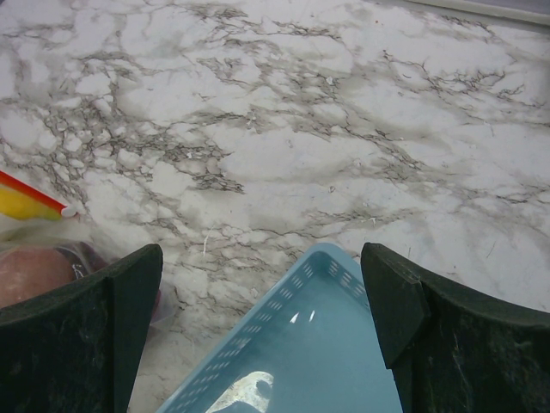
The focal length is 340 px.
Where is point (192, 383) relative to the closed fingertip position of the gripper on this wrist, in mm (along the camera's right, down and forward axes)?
(-60, 122, 121)

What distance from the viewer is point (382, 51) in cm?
44.1

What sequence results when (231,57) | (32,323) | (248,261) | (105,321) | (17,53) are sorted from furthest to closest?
(17,53) → (231,57) → (248,261) → (105,321) → (32,323)

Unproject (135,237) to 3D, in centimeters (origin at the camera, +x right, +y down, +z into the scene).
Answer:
(-16.9, 3.5, 40.4)

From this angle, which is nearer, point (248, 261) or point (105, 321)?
point (105, 321)

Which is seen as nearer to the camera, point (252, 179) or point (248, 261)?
point (248, 261)

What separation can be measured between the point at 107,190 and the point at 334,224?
288 mm

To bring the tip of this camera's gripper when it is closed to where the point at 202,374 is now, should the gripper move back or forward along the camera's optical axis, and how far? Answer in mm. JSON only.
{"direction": "forward", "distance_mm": 127}

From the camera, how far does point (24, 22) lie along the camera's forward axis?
0.551 metres

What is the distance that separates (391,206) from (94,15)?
0.544 m

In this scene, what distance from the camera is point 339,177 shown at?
0.393 metres

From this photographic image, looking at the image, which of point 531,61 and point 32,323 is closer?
point 32,323

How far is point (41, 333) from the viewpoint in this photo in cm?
7.0

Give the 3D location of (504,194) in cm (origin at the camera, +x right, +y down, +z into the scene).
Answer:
(24.6, -1.5, 36.2)

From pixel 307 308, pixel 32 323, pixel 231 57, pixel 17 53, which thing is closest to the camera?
pixel 32 323

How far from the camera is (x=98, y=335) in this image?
0.093 metres

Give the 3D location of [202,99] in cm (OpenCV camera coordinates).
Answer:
(-10.0, -14.6, 45.4)

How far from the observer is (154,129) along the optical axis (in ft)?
1.473

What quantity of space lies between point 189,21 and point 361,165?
0.342 metres

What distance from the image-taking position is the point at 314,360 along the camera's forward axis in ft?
1.091

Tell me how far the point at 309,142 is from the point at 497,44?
0.270m

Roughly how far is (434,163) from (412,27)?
0.199 metres

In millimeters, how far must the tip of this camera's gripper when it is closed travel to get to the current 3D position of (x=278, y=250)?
229

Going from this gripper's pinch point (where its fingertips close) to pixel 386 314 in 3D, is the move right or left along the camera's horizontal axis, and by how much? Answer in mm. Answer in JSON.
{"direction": "right", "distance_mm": 45}

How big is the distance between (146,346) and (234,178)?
8.29 inches

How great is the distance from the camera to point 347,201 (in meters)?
0.383

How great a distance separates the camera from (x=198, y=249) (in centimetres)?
38.9
